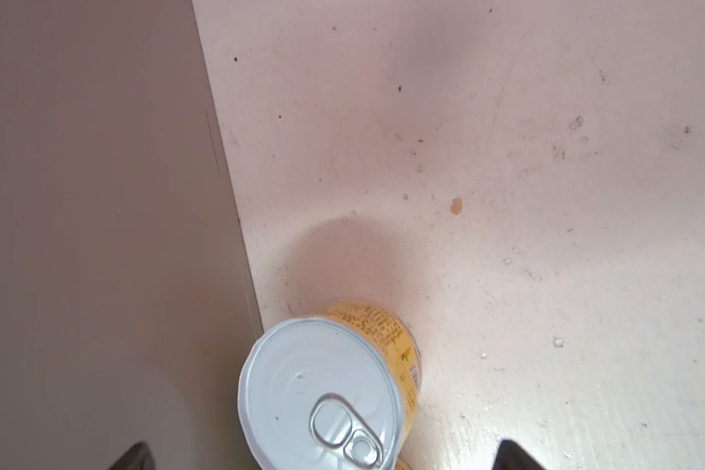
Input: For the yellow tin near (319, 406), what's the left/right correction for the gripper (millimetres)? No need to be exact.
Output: 3 millimeters to the right.
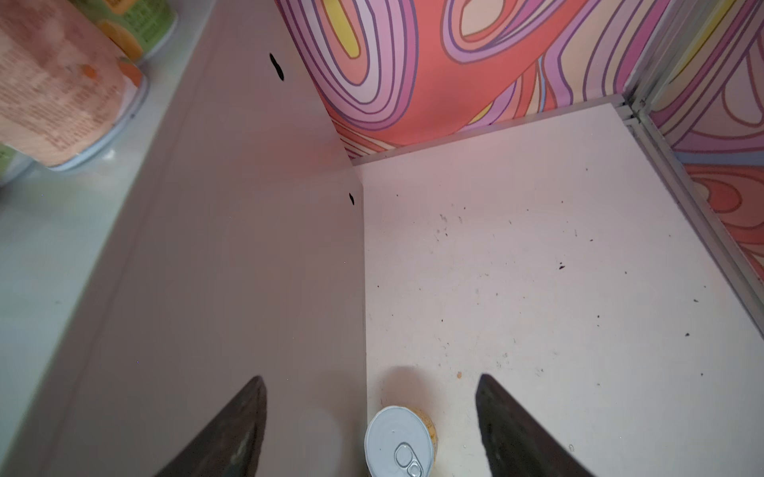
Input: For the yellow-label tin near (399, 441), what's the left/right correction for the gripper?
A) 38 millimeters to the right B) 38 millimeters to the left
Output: A
